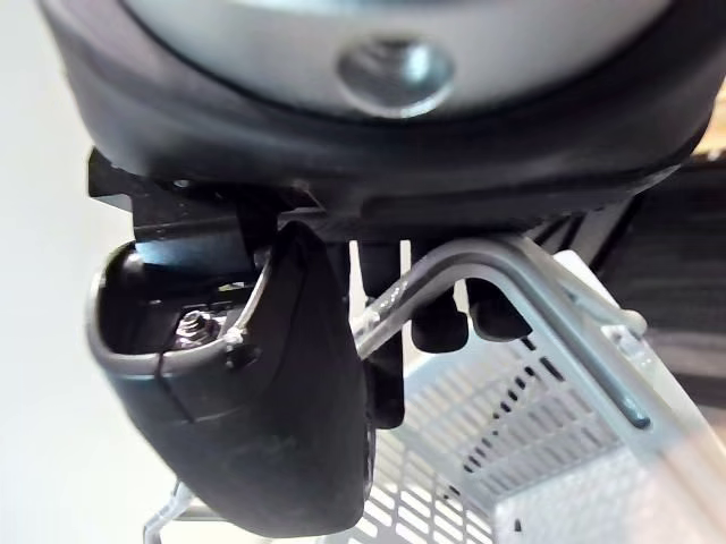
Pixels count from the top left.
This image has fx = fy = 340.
Depth reading at point (180, 377)? Tell me briefly.
Answer:
Somewhere near 47mm.
Depth reading at point (406, 194)? Tell me briefly.
Answer:
Somewhere near 62mm.
Depth reading at point (90, 444)? Tell me briefly.
Answer:
Somewhere near 629mm.
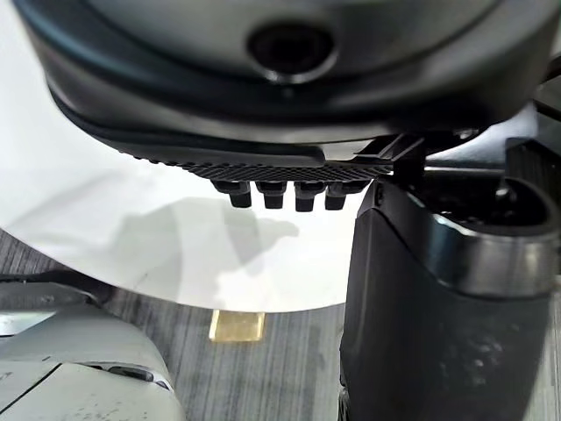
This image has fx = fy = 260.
Depth reading at point (30, 352)? Tell me briefly.
Answer:
Somewhere near 170mm.
Depth reading at point (312, 235)? Tell me briefly.
Answer:
Somewhere near 285mm.
Depth reading at point (323, 229)? Tell me briefly.
Answer:
Somewhere near 290mm.
